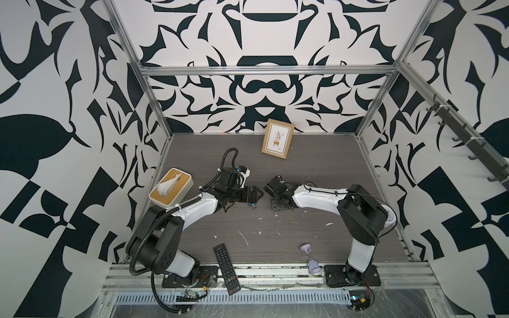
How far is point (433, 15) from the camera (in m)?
0.77
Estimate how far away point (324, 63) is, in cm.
94.4
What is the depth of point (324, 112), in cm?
117.7
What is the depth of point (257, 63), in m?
0.95
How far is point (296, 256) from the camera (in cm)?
81.5
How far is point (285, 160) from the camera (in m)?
1.12
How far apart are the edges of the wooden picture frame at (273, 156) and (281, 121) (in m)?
0.19
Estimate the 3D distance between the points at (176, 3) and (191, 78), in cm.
30.6
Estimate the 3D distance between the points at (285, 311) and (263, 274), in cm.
13.3
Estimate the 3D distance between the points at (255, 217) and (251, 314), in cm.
34.4
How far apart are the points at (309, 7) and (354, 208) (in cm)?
75.3
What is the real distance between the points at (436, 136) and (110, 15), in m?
1.31
